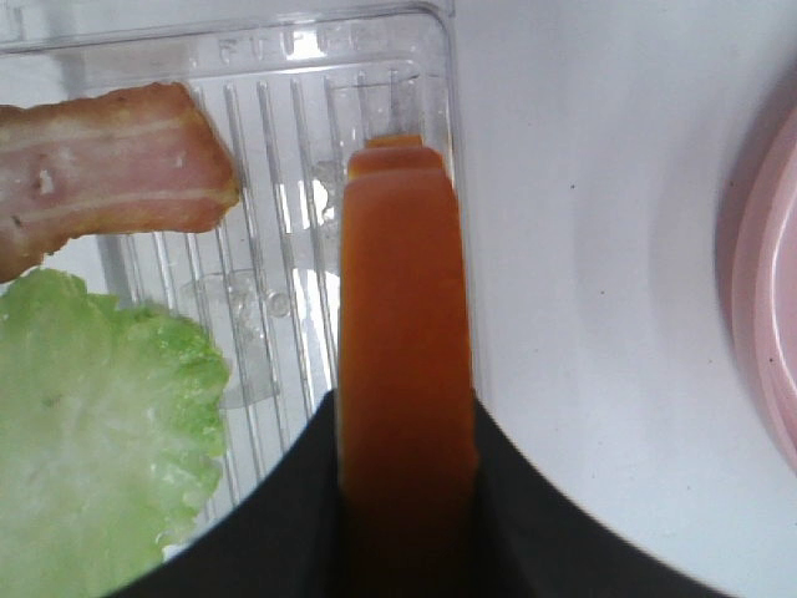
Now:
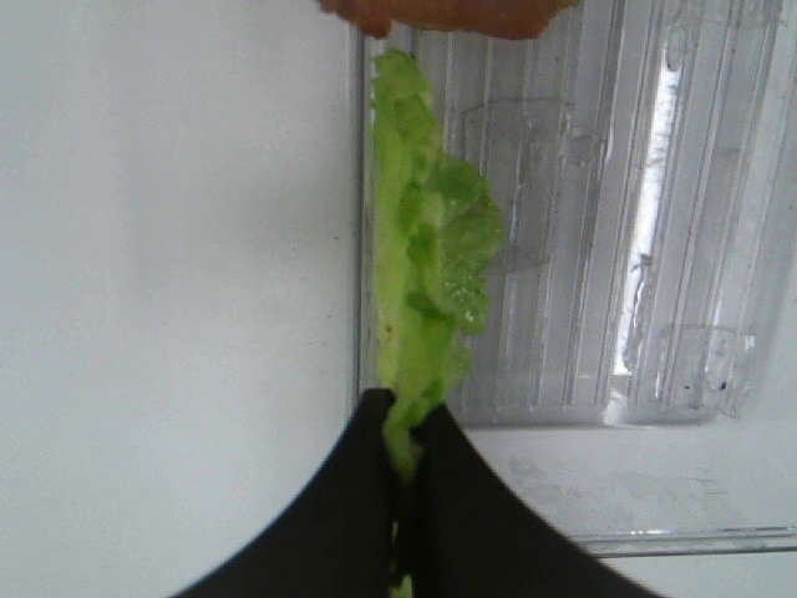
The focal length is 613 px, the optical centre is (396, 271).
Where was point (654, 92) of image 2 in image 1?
[327, 256]
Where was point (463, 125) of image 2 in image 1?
[182, 297]
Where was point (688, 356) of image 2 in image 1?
hidden
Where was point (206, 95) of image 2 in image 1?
out of view
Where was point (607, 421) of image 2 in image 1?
hidden
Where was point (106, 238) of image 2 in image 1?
out of view
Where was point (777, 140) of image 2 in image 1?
hidden
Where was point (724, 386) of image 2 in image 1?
hidden
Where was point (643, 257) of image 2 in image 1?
hidden
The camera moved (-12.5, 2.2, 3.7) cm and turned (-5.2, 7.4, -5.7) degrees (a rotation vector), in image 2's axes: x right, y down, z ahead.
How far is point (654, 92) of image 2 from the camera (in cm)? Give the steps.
Match in image 1: (327, 256)
Lens distortion: small
Corrected for the turn = (327, 256) rotated by (5.2, -7.4, 5.7) degrees = (249, 188)
Shift in x = 249 - 654 = -405 px
Pixels from centre = 249 - 396 = -147 px
Depth = (focal length * move right - pixels from centre * move ahead) / shift = (613 * (-12.5) - (-147) * 3.7) / (-405) = (-7662.5 - (-543.9)) / (-405) = -7118.6 / (-405) = 17.6 cm
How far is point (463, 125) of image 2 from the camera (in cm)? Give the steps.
Match in image 1: (182, 297)
Lens distortion: small
Corrected for the turn = (182, 297) rotated by (5.2, -7.4, 5.7) degrees = (89, 214)
Shift in x = 89 - 463 = -374 px
Pixels from centre = 89 - 396 = -307 px
Depth = (focal length * move right - pixels from centre * move ahead) / shift = (613 * (-12.5) - (-307) * 3.7) / (-374) = (-7662.5 - (-1135.9)) / (-374) = -6526.6 / (-374) = 17.5 cm
